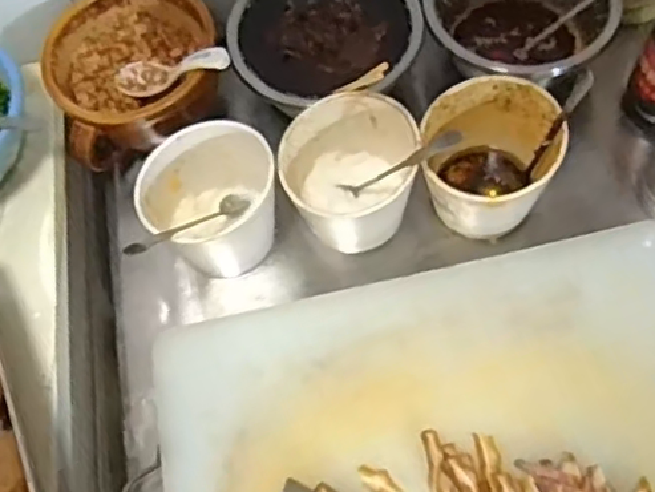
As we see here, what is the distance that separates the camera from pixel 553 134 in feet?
2.045

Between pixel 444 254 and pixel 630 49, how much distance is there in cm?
29.2

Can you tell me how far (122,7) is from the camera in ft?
2.412

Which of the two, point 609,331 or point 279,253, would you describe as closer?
point 609,331

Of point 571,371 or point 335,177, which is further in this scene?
point 335,177

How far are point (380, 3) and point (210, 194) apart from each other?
9.21 inches

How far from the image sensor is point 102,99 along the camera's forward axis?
71.6 cm

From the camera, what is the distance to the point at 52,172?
2.271ft

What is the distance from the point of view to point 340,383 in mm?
620

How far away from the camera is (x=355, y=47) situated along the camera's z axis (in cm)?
69.8

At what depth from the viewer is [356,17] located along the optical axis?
0.710m

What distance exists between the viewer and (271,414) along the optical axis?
612 mm

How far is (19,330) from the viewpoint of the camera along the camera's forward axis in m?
0.623

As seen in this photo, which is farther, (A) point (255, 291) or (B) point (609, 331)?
(A) point (255, 291)

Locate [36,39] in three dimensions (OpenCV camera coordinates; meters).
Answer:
(-0.263, -0.188, 0.719)

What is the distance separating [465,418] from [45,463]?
0.307 m

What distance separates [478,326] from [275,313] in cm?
16.3

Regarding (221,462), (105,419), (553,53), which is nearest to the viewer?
(221,462)

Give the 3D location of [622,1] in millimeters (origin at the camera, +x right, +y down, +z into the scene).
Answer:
(266, -220, 701)

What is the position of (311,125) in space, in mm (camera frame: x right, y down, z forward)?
(-13, -101, 658)

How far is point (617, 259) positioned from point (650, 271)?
0.026 meters

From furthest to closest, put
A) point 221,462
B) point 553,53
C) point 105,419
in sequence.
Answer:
point 553,53, point 105,419, point 221,462

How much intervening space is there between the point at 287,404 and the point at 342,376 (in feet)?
0.154
